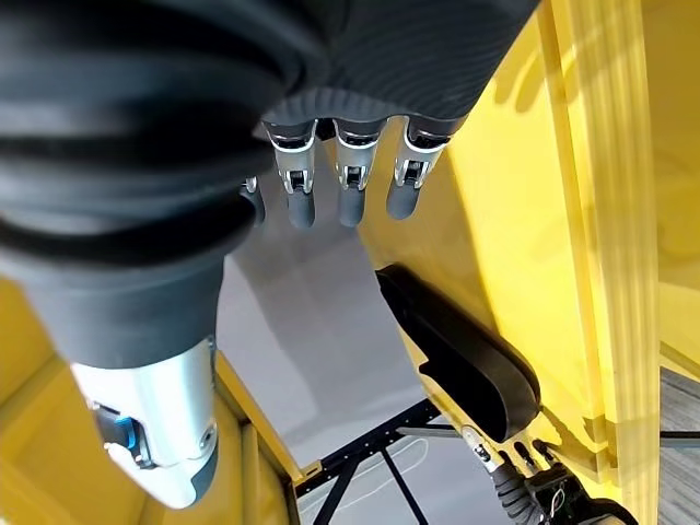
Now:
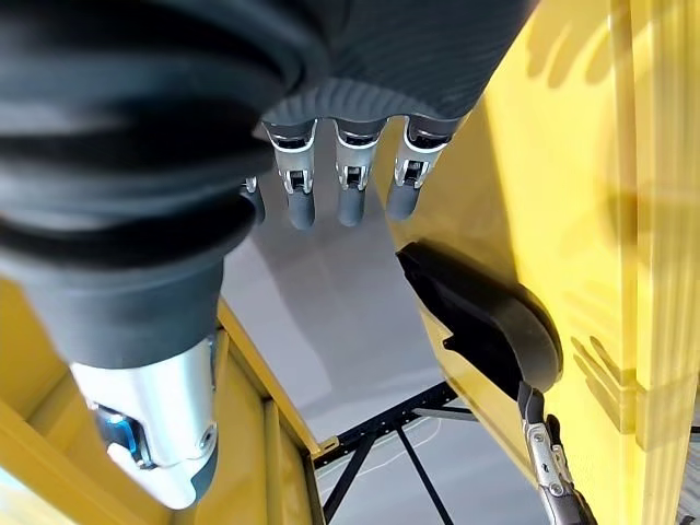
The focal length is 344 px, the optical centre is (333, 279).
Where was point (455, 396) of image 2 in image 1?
[438, 413]
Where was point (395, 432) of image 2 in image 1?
[379, 454]
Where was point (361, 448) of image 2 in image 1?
[345, 472]
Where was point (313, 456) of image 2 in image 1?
[295, 483]
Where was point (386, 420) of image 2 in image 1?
[370, 441]
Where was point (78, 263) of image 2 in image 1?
on the gripper
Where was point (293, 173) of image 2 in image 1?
on the gripper
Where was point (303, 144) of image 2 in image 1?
on the gripper
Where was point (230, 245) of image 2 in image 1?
on the gripper
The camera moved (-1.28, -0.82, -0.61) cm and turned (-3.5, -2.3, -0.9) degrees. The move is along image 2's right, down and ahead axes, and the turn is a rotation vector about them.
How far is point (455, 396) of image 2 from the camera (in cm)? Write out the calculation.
Match in image 1: (438, 413)
Lens distortion: small
Without the rotation = (438, 413) rotated by (3.5, 2.3, 0.9) degrees = (449, 393)
Parallax in x = 449 - 455 = -6 px, too small to triangulate
Depth by eye ≈ 82.1 cm
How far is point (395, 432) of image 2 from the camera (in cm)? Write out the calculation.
Match in image 1: (379, 454)
Lens distortion: small
Without the rotation = (379, 454) rotated by (3.5, 2.3, 0.9) degrees = (389, 430)
Parallax in x = 389 - 395 = -6 px, too small to triangulate
Depth by eye ≈ 81.4 cm
